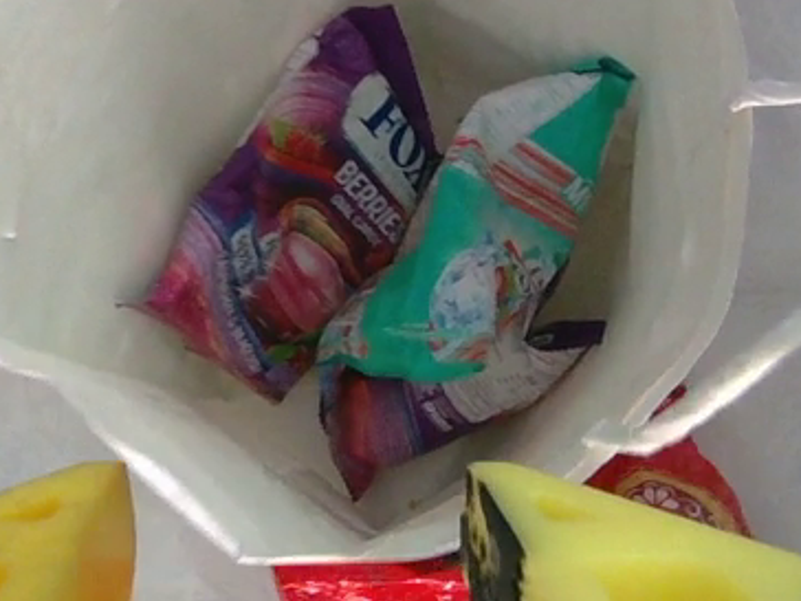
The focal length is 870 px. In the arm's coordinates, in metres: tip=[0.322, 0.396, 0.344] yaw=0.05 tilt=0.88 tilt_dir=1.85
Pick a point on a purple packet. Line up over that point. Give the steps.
Purple packet: at (293, 223)
Going straight down, the gripper lands at: (493, 529)
Offset right in the image ≈ -0.063 m
Offset up in the image ≈ 0.118 m
Image right, in the arm's axes = (cos(yaw), sin(yaw)) = (cos(0.05), sin(0.05)) = (0.999, 0.050)
Image up, in the arm's axes = (-sin(yaw), cos(yaw)) = (-0.050, 0.999)
Move = offset right × image right + offset up × image up = -0.063 × (0.999, 0.050) + 0.118 × (-0.050, 0.999) = (-0.069, 0.115) m
Target = tip + move = (0.322, 0.396) + (-0.069, 0.115) = (0.253, 0.511) m
Length of the move = √((-0.069)² + 0.115²) = 0.134 m
Lined up to begin with (within 0.02 m)? 0.134 ≥ 0.02, so no
